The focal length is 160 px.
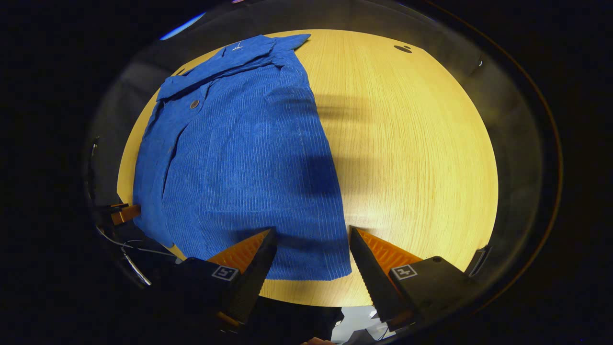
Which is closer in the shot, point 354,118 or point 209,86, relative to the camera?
point 354,118

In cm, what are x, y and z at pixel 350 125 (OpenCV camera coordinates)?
(4.5, -6.4, 15.8)

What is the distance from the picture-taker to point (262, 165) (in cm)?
14.8

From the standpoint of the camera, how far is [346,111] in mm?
163

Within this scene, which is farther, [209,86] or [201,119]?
[209,86]

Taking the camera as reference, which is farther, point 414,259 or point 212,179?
point 212,179

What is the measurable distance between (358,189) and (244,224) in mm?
121

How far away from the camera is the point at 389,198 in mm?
136

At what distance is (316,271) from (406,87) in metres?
0.312

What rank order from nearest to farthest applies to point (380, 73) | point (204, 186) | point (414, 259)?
1. point (414, 259)
2. point (204, 186)
3. point (380, 73)

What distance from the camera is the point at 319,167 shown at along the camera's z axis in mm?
147

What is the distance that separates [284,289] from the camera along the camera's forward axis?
0.414 feet

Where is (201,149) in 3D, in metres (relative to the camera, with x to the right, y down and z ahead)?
(-0.137, -0.039, 0.157)

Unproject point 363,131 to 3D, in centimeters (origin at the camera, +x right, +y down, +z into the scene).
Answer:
(6.0, -5.7, 15.5)

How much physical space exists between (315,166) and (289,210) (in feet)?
0.177

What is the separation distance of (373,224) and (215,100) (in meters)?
0.280

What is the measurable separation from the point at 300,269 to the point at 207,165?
167 millimetres

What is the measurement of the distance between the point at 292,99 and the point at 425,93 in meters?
0.220

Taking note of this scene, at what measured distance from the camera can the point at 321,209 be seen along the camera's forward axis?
137 millimetres

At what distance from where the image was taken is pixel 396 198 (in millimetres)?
135

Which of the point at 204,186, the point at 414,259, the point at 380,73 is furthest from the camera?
the point at 380,73

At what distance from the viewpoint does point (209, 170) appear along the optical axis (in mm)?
149

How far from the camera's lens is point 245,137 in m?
0.157
